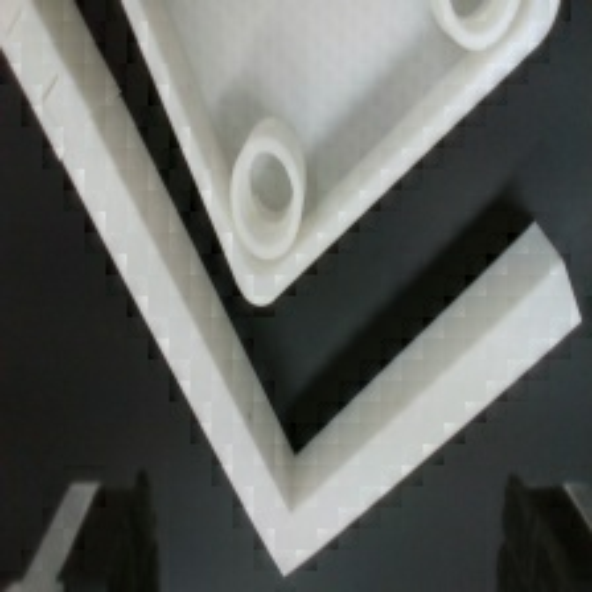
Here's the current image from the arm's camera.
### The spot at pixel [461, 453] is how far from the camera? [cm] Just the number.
25

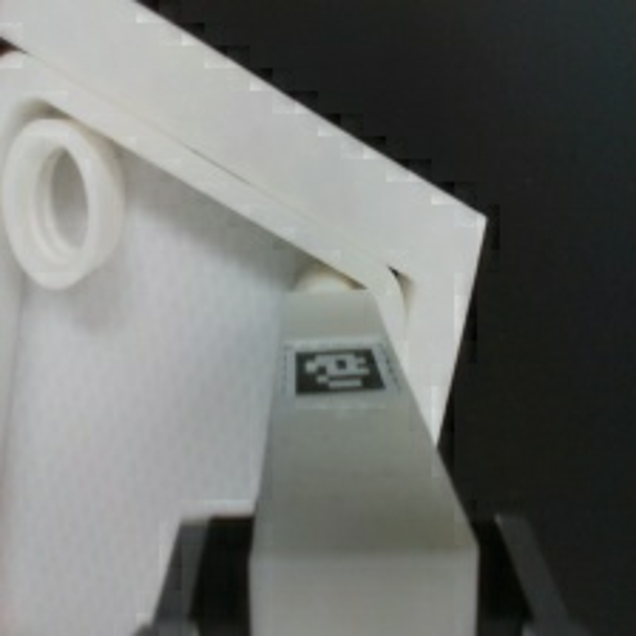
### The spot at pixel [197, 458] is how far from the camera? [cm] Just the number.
19

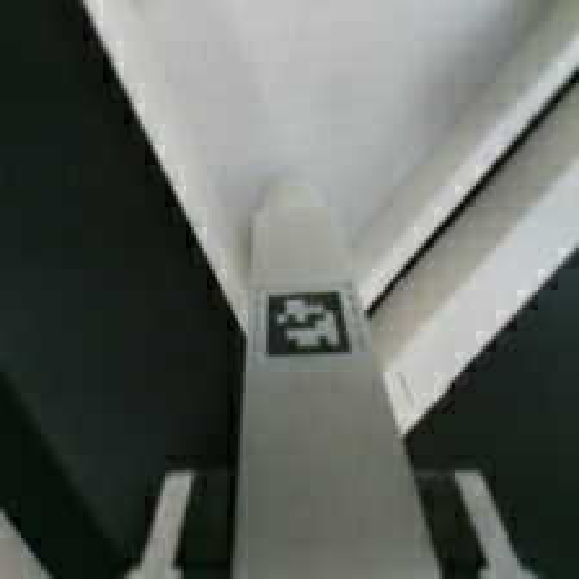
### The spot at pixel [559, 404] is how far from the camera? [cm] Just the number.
22

